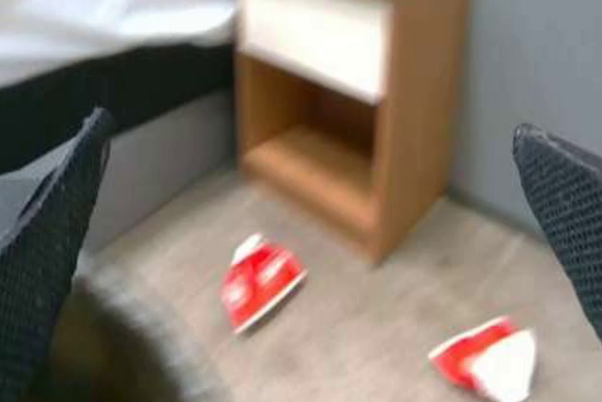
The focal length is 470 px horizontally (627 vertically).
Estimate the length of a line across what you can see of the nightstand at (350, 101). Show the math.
Physical size ≈ 52.7 cm
Edge pixels: (236, 98), (460, 104)
Size in the image = sqrt((460 - 236)^2 + (104 - 98)^2) = 224 px
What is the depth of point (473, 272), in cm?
98.6
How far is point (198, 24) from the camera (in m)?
1.011
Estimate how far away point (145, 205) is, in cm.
111.1
